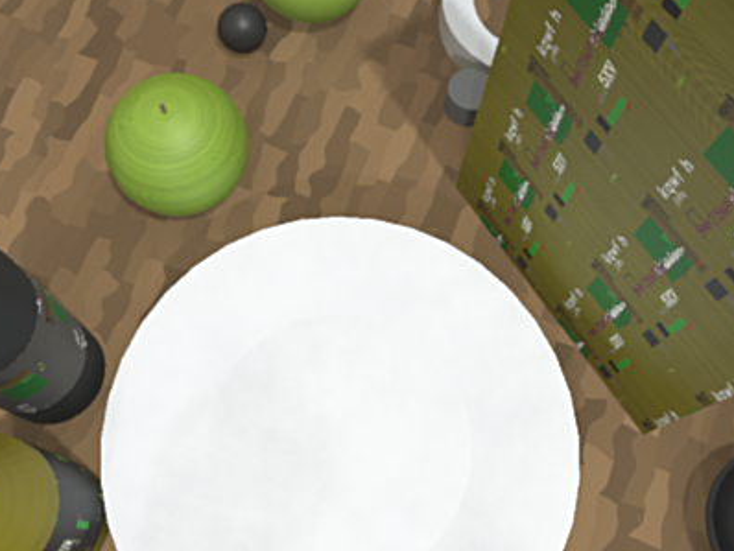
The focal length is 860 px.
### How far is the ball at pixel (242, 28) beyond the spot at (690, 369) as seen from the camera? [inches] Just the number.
5.3

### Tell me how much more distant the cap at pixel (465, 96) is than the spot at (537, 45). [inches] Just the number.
6.7

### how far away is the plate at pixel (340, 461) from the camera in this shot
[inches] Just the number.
18.4

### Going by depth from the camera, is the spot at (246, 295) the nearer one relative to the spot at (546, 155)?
No.

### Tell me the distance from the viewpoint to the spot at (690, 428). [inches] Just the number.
19.0

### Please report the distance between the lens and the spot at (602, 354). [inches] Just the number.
18.5

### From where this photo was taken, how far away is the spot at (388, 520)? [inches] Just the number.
18.1

